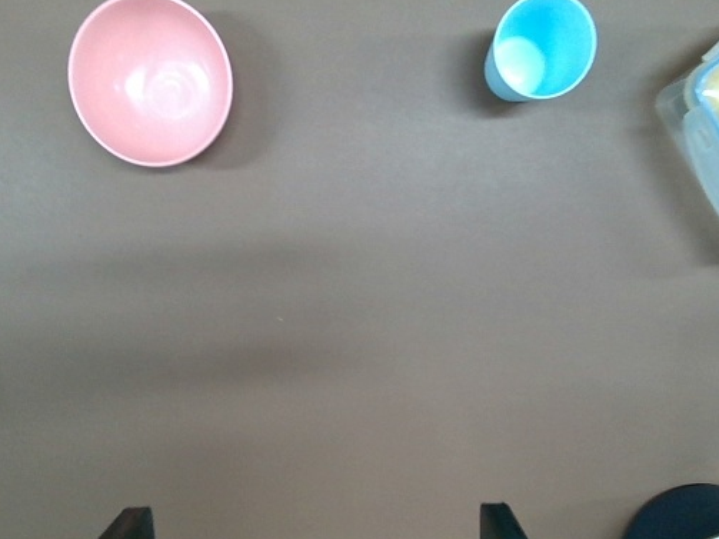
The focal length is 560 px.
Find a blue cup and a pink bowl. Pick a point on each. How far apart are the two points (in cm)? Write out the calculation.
Blue cup: pixel (545, 42), depth ≈ 46.6 cm
Pink bowl: pixel (147, 67), depth ≈ 47.8 cm
Difference across the image ≈ 34.2 cm
Depth difference = 47.8 - 46.6 = 1.2 cm
Straight-line distance = √(difference across the image² + depth difference²) = √(34.2² + 1.2²) = 34.2 cm
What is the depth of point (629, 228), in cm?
51.8
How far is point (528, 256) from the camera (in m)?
0.525
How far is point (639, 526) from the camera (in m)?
0.569
